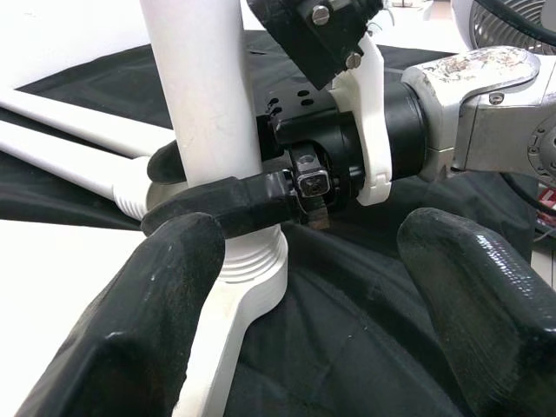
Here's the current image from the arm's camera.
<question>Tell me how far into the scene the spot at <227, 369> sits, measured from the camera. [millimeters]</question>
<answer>Around 165 mm.</answer>
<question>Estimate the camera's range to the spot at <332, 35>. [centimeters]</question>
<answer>Around 10.8 cm.</answer>
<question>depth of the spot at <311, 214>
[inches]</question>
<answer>Around 5.8 in.</answer>
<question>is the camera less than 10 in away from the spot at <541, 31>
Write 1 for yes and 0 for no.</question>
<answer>1</answer>
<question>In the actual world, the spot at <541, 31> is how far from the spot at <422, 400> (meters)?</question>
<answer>Around 0.174 m.</answer>
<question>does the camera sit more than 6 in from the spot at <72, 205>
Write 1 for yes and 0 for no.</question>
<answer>1</answer>
